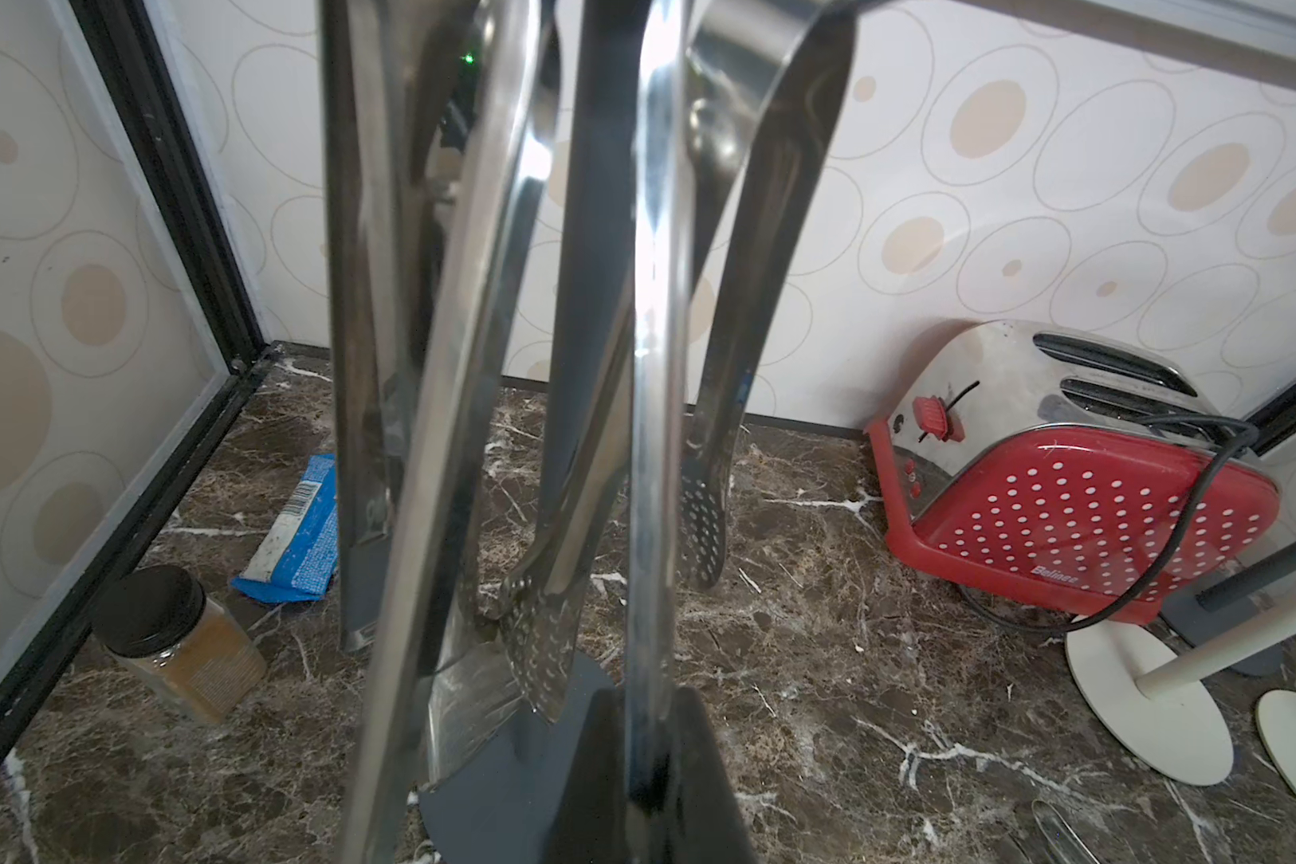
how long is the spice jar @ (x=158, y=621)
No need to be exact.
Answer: 103mm
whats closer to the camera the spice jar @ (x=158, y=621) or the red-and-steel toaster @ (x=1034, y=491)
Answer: the spice jar
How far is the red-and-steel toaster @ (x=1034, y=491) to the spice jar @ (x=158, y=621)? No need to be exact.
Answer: 588mm
